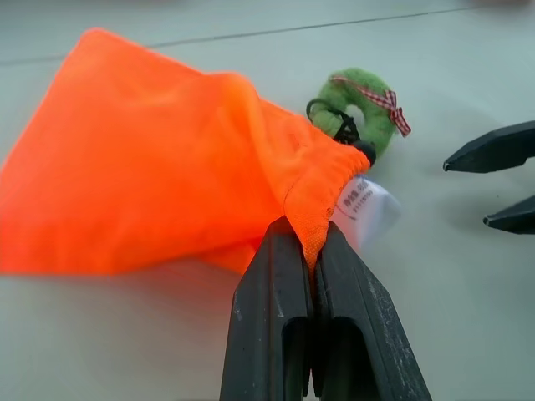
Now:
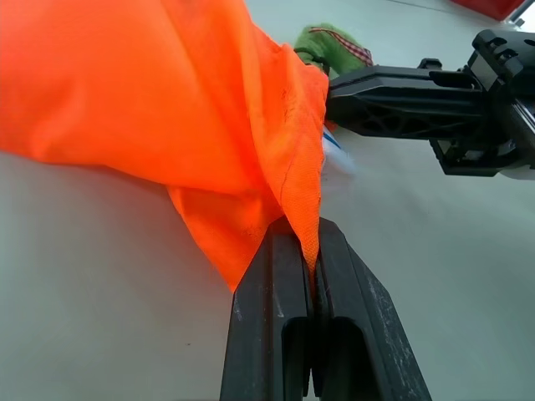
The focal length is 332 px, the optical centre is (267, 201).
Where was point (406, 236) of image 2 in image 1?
[446, 280]
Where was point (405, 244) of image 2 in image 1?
[446, 289]
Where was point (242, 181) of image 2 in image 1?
hidden
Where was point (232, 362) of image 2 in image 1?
on the gripper
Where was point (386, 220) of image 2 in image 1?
[422, 267]
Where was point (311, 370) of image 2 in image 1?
on the gripper
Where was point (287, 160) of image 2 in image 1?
moved
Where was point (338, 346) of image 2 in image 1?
on the gripper
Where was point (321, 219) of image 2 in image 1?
on the gripper
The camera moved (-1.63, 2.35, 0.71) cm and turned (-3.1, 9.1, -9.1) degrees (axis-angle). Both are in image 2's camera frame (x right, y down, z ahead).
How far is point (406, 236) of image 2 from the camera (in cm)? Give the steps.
Same point in image 1: (446, 280)
Lens distortion: small
Without the rotation = (446, 280) rotated by (3.1, -9.1, 9.1) degrees = (369, 278)
Disparity in y = 278 - 236 = 42 px
Pixels from centre = 278 - 201 = 77 px
Depth = (focal length * move down - pixels from centre * move ahead) / disparity = (332 * 2.35 - 77 * 0.71) / 42 = (780.2 - 54.67) / 42 = 725.53 / 42 = 17.3 cm
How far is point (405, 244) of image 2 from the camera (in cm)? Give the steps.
Same point in image 1: (446, 289)
Lens distortion: small
Without the rotation = (446, 289) rotated by (3.1, -9.1, 9.1) degrees = (368, 286)
Disparity in y = 286 - 244 = 42 px
Pixels from centre = 286 - 201 = 85 px
Depth = (focal length * move down - pixels from centre * move ahead) / disparity = (332 * 2.35 - 85 * 0.71) / 42 = (780.2 - 60.35) / 42 = 719.85 / 42 = 17.1 cm
